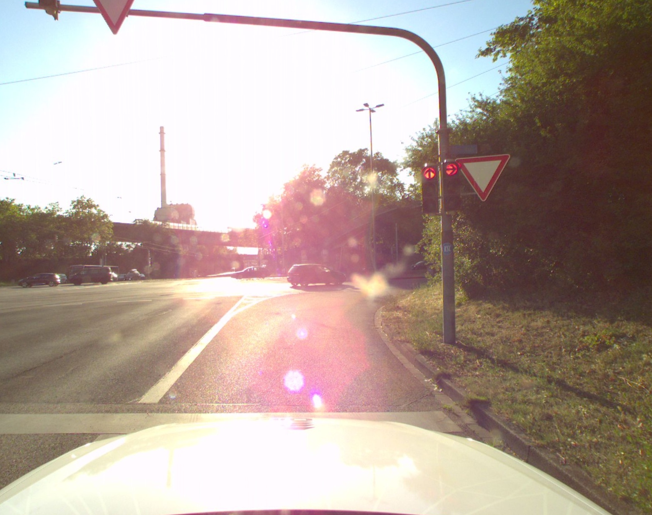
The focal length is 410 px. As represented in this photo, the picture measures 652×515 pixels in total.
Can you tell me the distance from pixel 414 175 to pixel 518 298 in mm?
5014

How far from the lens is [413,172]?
13.0 metres

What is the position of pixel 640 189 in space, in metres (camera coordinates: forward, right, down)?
(7.80, 5.32, -1.14)

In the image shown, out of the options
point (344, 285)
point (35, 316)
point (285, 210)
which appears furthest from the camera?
point (285, 210)

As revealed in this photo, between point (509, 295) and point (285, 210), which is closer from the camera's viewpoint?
point (509, 295)

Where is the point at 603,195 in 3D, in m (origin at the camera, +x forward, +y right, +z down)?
(8.03, 4.88, -1.10)

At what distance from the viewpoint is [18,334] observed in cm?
887

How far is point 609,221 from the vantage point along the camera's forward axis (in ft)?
27.9

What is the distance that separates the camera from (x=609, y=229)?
27.9ft

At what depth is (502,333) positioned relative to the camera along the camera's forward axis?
7.42 metres

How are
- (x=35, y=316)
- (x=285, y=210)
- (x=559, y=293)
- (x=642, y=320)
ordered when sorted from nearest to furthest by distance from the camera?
(x=642, y=320), (x=559, y=293), (x=35, y=316), (x=285, y=210)

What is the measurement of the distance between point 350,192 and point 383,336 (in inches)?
2620

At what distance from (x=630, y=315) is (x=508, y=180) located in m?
3.94

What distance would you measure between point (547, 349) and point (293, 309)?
8.56 meters

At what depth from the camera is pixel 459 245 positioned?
1084cm

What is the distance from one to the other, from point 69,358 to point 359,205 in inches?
2932

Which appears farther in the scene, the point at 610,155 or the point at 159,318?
the point at 159,318

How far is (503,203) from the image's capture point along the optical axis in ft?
30.2

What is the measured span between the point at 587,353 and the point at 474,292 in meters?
5.65

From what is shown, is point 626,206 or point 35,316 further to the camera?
point 35,316

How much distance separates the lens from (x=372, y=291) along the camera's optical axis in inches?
866

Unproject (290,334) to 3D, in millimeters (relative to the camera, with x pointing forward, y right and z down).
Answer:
(8842, -841, 1662)

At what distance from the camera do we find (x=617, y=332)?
6105mm
